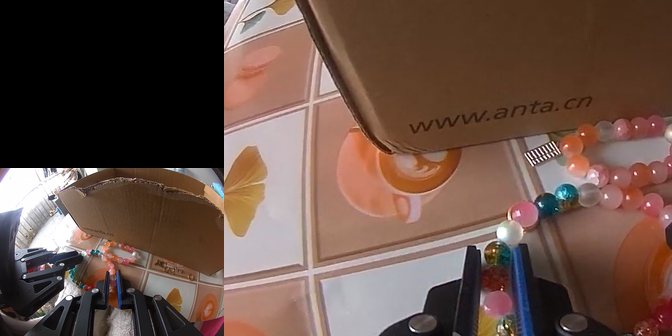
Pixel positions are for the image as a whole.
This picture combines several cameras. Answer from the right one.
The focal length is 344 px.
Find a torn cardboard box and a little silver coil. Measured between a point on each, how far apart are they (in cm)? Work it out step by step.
Torn cardboard box: pixel (575, 24), depth ≈ 10.0 cm
Little silver coil: pixel (543, 154), depth ≈ 15.0 cm
Offset across the image ≈ 3.9 cm
Depth offset = 15.0 − 10.0 = 5.0 cm
Total distance = √(offset across the image² + depth offset²) = √(3.9² + 5.0²) = 6.3 cm
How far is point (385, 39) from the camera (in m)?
0.09
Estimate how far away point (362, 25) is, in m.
0.09
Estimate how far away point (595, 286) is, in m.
0.12
